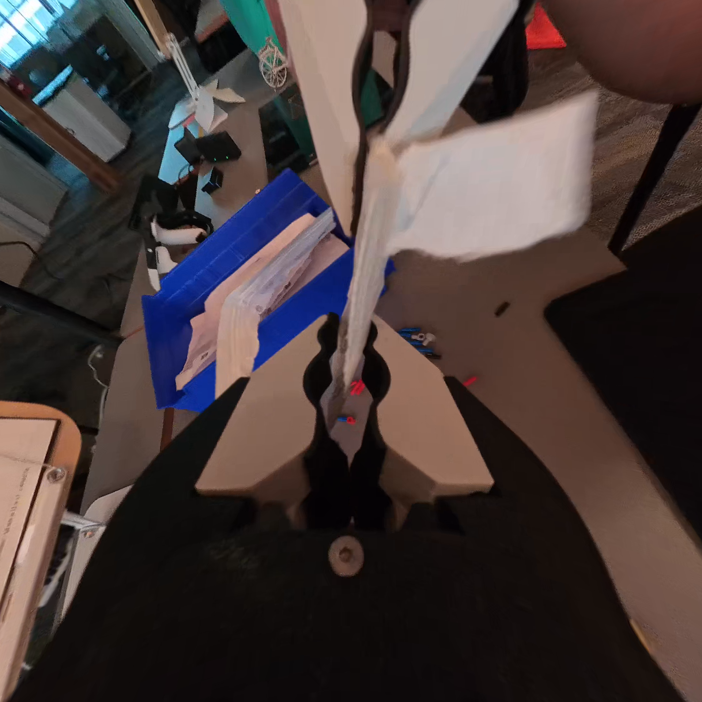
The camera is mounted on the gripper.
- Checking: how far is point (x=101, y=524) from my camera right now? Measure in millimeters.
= 387
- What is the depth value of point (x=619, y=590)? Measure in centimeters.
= 19.6
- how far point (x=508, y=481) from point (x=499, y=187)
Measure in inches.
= 2.6
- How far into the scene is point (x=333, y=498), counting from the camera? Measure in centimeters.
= 29.0
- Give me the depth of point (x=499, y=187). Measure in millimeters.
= 67
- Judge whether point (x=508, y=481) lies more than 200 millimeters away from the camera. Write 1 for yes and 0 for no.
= 0
